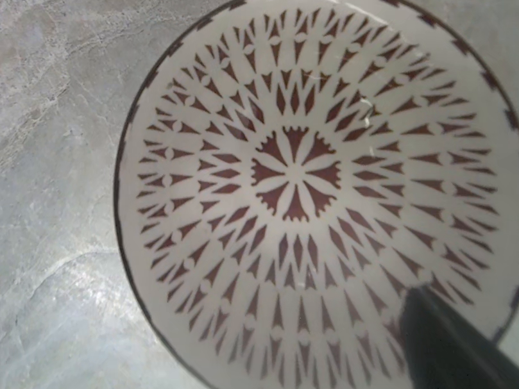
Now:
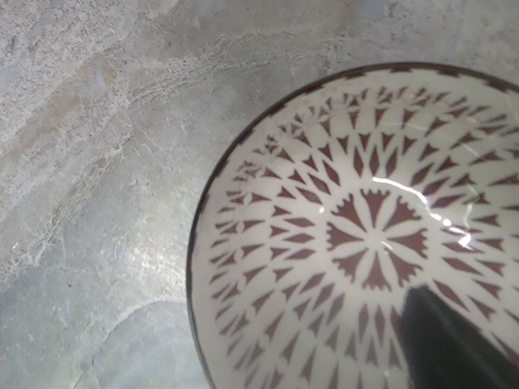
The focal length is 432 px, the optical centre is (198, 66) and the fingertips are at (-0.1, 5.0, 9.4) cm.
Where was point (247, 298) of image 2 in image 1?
[185, 248]
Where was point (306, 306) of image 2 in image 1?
[230, 237]
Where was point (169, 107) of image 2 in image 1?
[106, 58]
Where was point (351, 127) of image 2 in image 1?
[274, 63]
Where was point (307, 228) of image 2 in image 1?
[233, 164]
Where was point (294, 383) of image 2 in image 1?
[239, 320]
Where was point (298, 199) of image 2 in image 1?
[225, 135]
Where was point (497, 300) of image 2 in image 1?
[398, 218]
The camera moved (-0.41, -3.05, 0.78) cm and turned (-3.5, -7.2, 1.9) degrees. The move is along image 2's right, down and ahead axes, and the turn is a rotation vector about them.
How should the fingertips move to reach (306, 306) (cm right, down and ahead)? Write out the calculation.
In image 1: (230, 237)
Lens distortion: small
With the camera's turn undone = (230, 237) rotated by (3.5, 7.2, -1.9) degrees = (289, 208)
Parallax in y = 208 - 306 = -98 px
Pixels from centre = 208 - 66 = 142 px
Depth = (focal length * move down - pixels from centre * move ahead) / parallax = (432 * (-3.05) - 142 * 0.78) / (-98) = (-1317.6 - 110.76) / (-98) = -1428.36 / (-98) = 14.6 cm
Right of the camera ~ 3.7 cm
Down from the camera ~ 7.6 cm
From the fingertips = (right, down, depth) - fingertips = (3.7, 7.6, 14.6) - (-0.1, 5.0, 9.4) = (3.8, 2.6, 5.2) cm
If I closed now, would that point be between the fingertips? no
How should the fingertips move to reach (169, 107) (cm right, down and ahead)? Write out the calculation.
In image 1: (106, 58)
Lens distortion: small
With the camera's turn undone = (106, 58) rotated by (3.5, 7.2, -1.9) degrees = (161, 34)
Parallax in y = 34 - 107 = -73 px
Pixels from centre = 34 - 66 = -32 px
Depth = (focal length * move down - pixels from centre * move ahead) / parallax = (432 * (-3.05) - (-32) * 0.78) / (-73) = (-1317.6 - (-24.96)) / (-73) = -1292.64 / (-73) = 17.7 cm
Right of the camera = (x - centre x) * depth / focal length = (169 - 198) * 17.7 / 432 = -1.2 cm
Down from the camera = (y - centre y) * depth / focal length = (107 - 66) * 17.7 / 432 = 1.7 cm
From the fingertips = (right, down, depth) - fingertips = (-1.2, 1.7, 17.7) - (-0.1, 5.0, 9.4) = (-1.1, -3.3, 8.3) cm
If I closed now, would that point be between the fingertips? no
